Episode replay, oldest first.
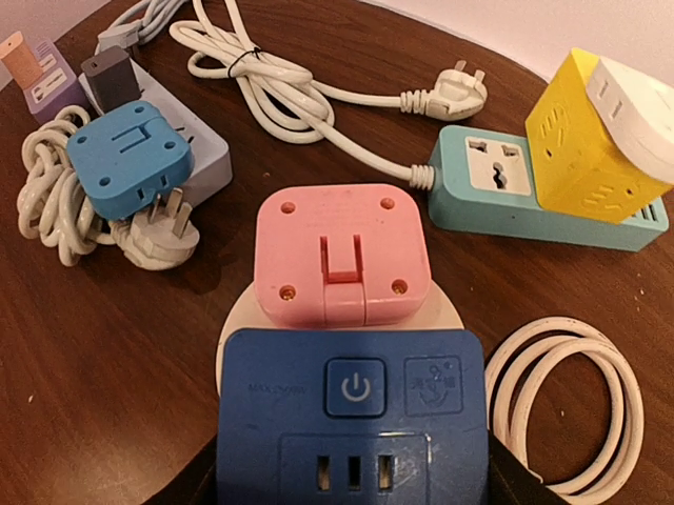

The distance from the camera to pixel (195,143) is 17.7 cm.
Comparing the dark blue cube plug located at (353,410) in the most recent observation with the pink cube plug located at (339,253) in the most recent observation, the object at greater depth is the pink cube plug.
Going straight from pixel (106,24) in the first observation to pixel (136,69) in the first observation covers 20.1 cm.
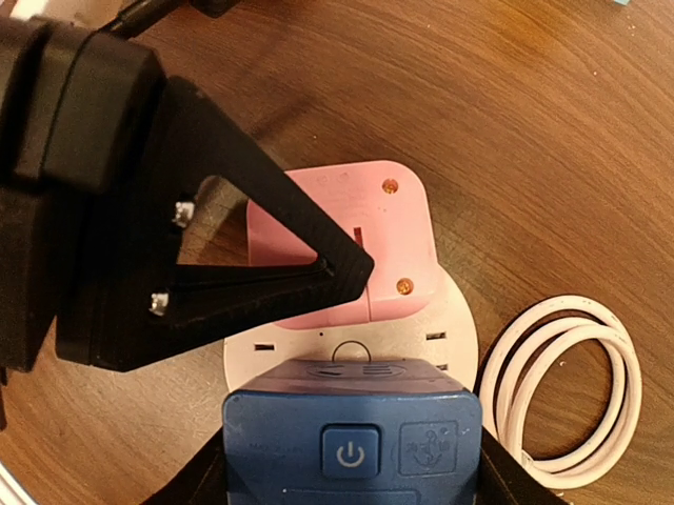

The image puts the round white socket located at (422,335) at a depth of 15.8 cm.
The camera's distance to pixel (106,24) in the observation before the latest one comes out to 29.6 cm.
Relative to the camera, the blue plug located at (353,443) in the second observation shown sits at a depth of 7.2 cm.
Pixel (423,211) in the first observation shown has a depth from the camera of 19.3 cm.
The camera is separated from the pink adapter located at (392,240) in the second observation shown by 12.7 cm.
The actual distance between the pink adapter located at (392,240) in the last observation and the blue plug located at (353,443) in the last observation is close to 7.4 cm.
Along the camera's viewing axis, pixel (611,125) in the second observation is 17.6 cm out.
